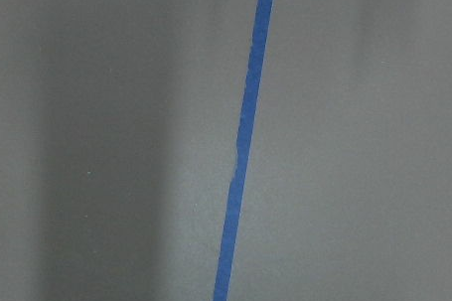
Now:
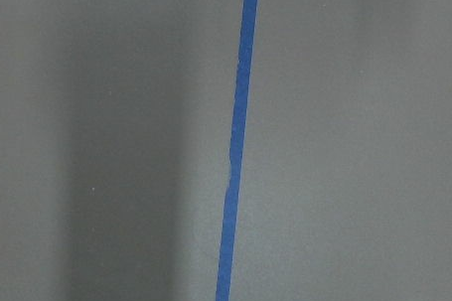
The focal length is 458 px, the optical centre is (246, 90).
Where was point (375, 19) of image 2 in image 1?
[400, 6]
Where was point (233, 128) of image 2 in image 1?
[242, 115]
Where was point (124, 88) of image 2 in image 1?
[126, 67]
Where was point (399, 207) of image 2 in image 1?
[410, 204]
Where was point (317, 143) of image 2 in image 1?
[330, 135]
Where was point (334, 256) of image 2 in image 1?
[339, 252]
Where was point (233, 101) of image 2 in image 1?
[244, 87]
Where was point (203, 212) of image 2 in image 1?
[205, 202]
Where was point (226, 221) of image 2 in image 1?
[230, 212]
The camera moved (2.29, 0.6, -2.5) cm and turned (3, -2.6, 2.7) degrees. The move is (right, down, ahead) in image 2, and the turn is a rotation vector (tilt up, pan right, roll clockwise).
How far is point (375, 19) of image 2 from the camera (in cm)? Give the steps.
In image 1: (400, 6)
Lens distortion: small
With the camera's turn undone = (400, 6) rotated by (-3, 2.6, -2.7) degrees = (418, 22)
Shift in x = 418 - 375 = 43 px
Pixels from centre = 418 - 246 = 172 px
Depth = (focal length × move right - pixels from centre × move ahead) / shift = (458 × 2.29 - 172 × (-2.5)) / 43 = (1048.82 - (-430)) / 43 = 1478.82 / 43 = 34.4 cm
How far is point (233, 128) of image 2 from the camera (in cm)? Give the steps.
In image 1: (242, 115)
Lens distortion: small
With the camera's turn undone = (242, 115) rotated by (-3, 2.6, -2.7) degrees = (265, 139)
Shift in x = 265 - 233 = 32 px
Pixels from centre = 265 - 246 = 19 px
Depth = (focal length × move right - pixels from centre × move ahead) / shift = (458 × 2.29 - 19 × (-2.5)) / 32 = (1048.82 - (-47.5)) / 32 = 1096.32 / 32 = 34.3 cm
